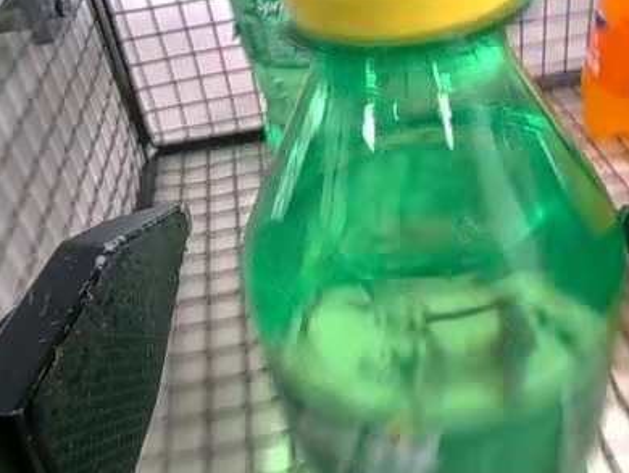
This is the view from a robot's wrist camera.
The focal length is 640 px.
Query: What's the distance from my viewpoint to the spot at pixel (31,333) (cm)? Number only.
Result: 6.5
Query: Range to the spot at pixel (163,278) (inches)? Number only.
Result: 3.7
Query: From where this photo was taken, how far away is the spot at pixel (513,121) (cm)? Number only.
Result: 7.8
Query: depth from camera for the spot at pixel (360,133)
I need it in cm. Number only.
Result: 8.1
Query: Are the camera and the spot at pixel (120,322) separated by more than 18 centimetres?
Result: No.
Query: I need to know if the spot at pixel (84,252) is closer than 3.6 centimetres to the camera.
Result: No.
